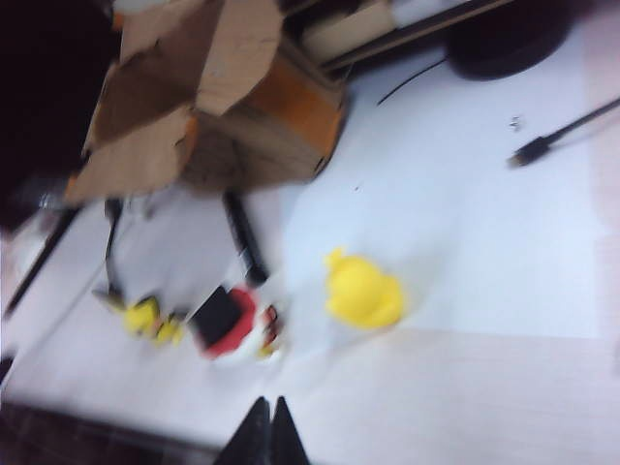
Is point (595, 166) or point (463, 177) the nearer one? Point (595, 166)
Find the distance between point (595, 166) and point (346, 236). About 174 mm
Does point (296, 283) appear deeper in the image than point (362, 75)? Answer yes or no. No
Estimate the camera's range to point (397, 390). About 257 mm
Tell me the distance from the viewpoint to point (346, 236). About 354 mm
